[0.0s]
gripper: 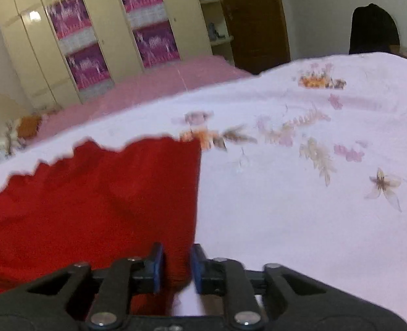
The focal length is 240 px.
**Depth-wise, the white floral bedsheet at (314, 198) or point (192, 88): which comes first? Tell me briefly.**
It's the white floral bedsheet at (314, 198).

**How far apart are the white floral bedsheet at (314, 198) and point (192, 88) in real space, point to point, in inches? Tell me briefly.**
It comes to 44.8 in.

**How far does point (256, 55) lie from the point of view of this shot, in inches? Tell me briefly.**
Estimated at 122.7 in.

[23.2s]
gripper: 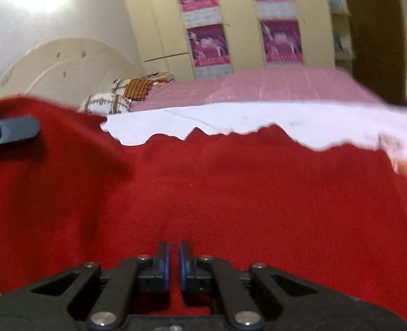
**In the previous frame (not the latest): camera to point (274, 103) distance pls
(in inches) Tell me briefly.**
I'd say 13.6 in.

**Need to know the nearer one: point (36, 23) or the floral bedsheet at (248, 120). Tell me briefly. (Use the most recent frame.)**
The floral bedsheet at (248, 120).

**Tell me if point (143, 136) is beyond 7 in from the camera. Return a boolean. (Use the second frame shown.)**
true

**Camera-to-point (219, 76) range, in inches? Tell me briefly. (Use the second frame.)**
Close to 101.1 in.

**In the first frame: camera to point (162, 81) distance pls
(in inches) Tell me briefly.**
Depth: 60.1 in.

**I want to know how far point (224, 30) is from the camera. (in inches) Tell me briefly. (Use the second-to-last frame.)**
About 111.6 in.

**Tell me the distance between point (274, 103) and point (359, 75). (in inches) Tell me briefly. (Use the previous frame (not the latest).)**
~8.3 in

